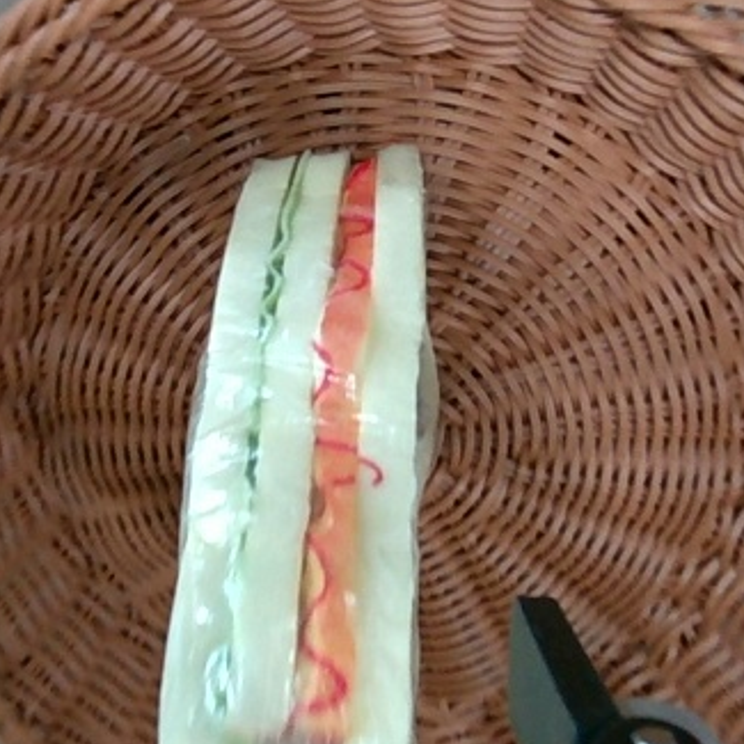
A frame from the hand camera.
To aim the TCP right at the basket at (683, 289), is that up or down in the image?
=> up
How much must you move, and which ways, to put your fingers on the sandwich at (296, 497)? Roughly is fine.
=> 1 centimetre right, 1 centimetre up and 2 centimetres forward
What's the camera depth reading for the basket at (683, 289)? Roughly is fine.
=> 25 centimetres
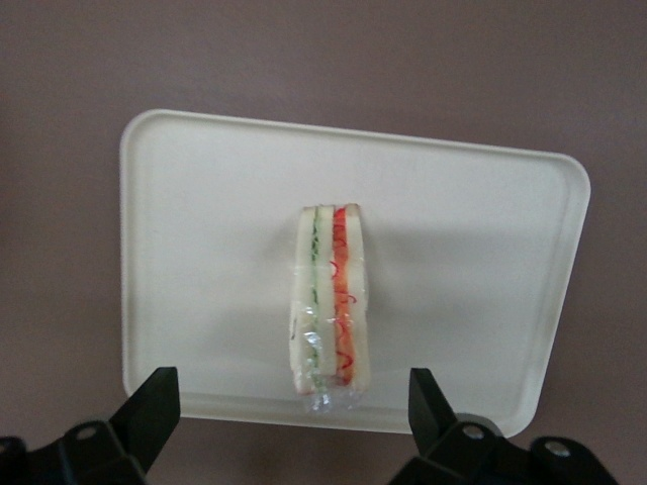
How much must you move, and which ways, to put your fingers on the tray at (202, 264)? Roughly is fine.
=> 9 centimetres left, 1 centimetre up and 18 centimetres forward
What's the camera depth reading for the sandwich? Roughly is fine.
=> 27 centimetres
